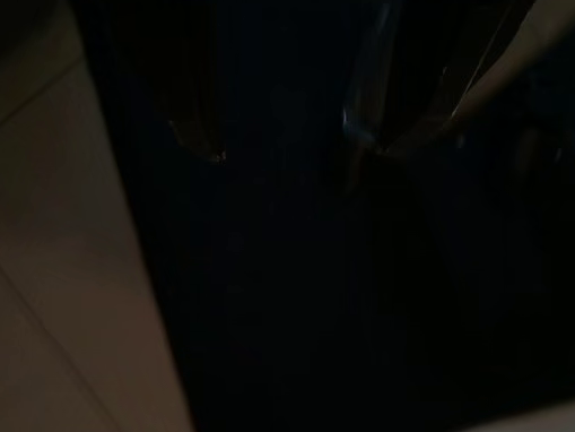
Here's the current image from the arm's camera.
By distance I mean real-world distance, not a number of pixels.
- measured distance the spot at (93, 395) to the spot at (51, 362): 88 mm
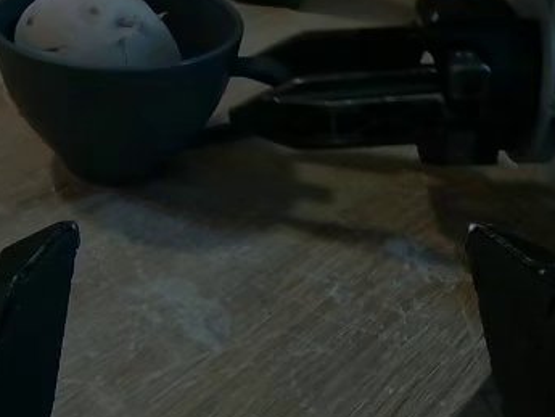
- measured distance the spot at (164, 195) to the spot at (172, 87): 58 mm
